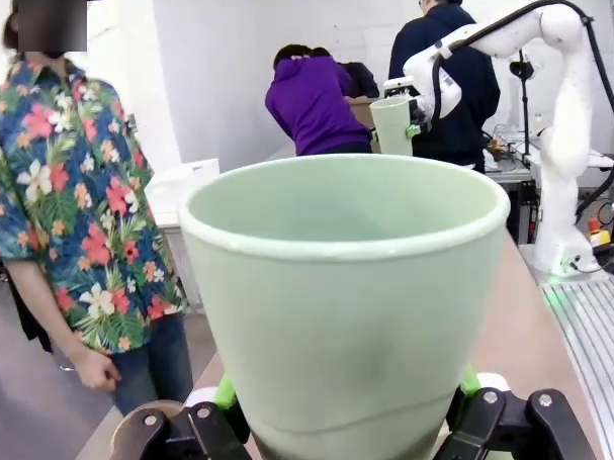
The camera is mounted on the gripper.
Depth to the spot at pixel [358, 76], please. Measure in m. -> 2.709
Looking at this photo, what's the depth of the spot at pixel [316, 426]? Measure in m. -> 0.076
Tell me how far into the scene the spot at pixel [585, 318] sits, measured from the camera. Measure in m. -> 0.682
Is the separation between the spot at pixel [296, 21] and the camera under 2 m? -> Nope.
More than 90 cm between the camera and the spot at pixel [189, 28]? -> Yep.
